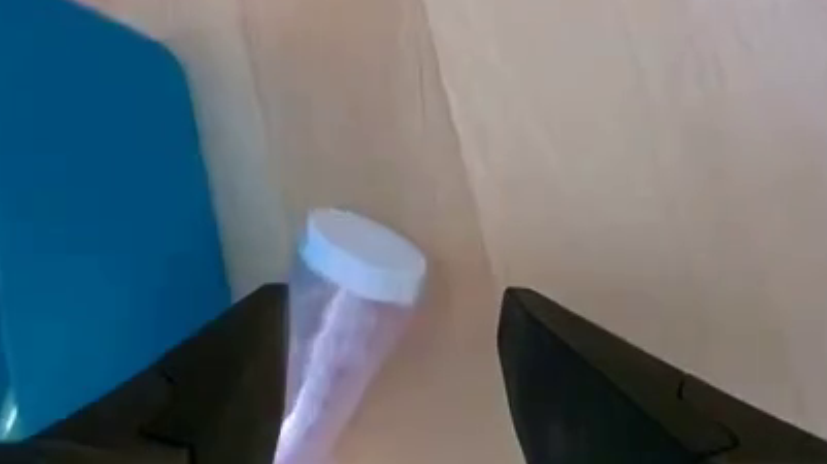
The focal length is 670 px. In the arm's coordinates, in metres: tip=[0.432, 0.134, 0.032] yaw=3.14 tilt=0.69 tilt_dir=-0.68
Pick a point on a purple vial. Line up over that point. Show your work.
Purple vial: at (335, 349)
Going straight down, the gripper lands at: (472, 304)
Error right in the picture ≈ -0.021 m
Error up in the picture ≈ -0.008 m
Picture right, in the arm's axes = (cos(yaw), sin(yaw)) = (cos(3.14), sin(3.14)) = (-1.000, 0.002)
Picture up, in the arm's axes = (-sin(yaw), cos(yaw)) = (-0.002, -1.000)
Move = error right × picture right + error up × picture up = -0.021 × (-1.000, 0.002) + (-0.008) × (-0.002, -1.000) = (0.021, 0.008) m
Goal = tip + move = (0.432, 0.134) + (0.021, 0.008) = (0.453, 0.142) m
Length of the move = √(0.021² + 0.008²) = 0.022 m
Lined up before the move (within 0.02 m)? 0.022 ≥ 0.02, so no
